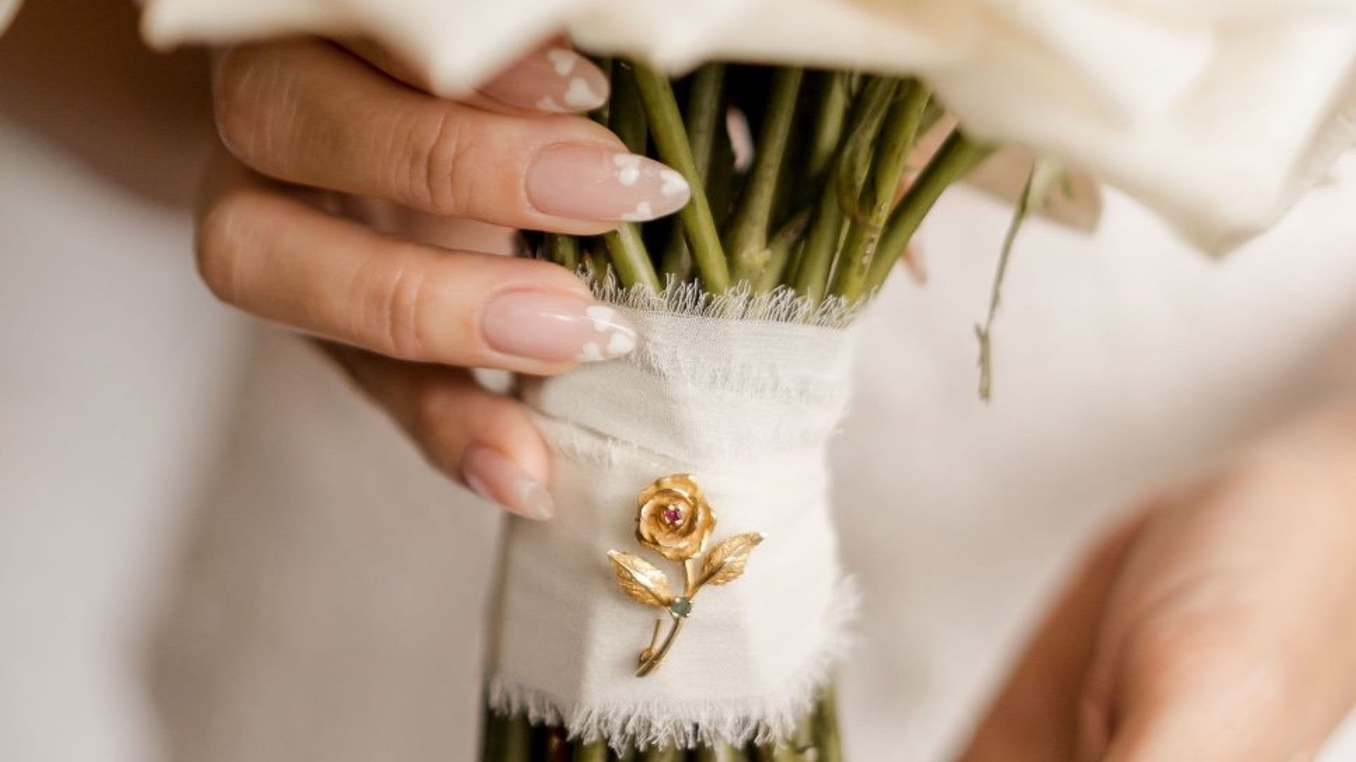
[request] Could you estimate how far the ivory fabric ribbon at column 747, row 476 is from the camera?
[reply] It's roughly 327 mm from the lens.
